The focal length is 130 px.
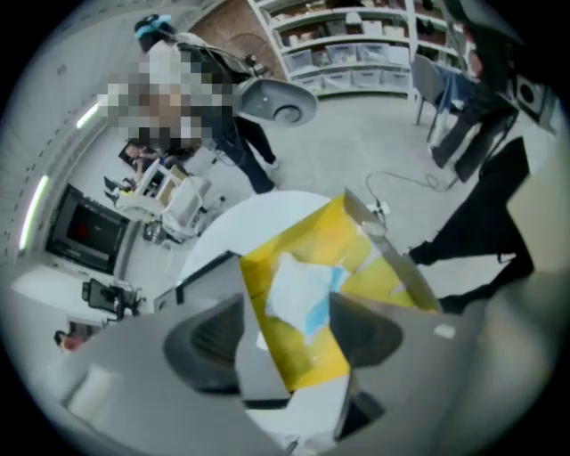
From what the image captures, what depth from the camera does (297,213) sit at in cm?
25.4

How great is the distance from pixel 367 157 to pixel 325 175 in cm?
43.8

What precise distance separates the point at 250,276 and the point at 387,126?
1.949 metres

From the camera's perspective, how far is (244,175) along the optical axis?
149.1cm

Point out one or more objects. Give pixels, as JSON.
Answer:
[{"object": "yellow box", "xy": [375, 276]}]

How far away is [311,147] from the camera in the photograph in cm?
130.7

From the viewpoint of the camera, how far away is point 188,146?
2.981 meters

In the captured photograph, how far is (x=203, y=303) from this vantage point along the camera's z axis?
0.166m

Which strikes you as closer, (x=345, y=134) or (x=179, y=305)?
(x=179, y=305)

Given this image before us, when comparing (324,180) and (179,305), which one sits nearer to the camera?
(179,305)

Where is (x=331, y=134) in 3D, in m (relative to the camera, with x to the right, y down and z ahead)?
(0.512, -1.058, 1.294)

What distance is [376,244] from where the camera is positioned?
0.553 feet

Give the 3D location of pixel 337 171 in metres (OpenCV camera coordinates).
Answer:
(0.442, -0.498, 1.079)

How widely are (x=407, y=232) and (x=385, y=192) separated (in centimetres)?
33.7

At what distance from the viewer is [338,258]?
19.0 centimetres

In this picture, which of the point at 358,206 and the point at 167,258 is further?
the point at 167,258

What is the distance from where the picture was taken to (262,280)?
0.679 feet

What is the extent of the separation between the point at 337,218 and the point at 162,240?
1.838 metres
